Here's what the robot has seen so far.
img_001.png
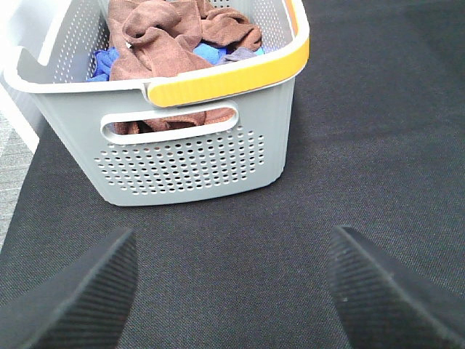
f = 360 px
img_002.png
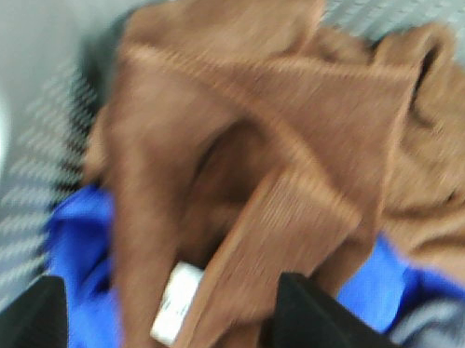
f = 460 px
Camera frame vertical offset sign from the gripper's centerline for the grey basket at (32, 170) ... Up.
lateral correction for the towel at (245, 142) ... Right.
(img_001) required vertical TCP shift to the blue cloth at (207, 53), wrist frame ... Up: 3.1 cm.
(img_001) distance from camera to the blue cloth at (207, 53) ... 50.2 cm.
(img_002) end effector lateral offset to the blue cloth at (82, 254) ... Left: 3.9 cm.
